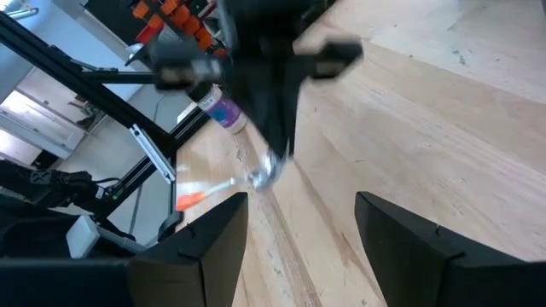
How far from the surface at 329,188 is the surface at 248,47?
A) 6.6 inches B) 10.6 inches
A) 6.6 inches
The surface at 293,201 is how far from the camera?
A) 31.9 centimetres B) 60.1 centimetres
A) 31.9 centimetres
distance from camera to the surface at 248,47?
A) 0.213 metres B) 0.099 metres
A) 0.213 metres
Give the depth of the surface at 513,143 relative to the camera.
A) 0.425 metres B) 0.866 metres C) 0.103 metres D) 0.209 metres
D) 0.209 metres
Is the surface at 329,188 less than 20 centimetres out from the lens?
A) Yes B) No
B) No
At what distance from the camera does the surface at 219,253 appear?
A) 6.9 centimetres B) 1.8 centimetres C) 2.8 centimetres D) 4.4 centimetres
A) 6.9 centimetres
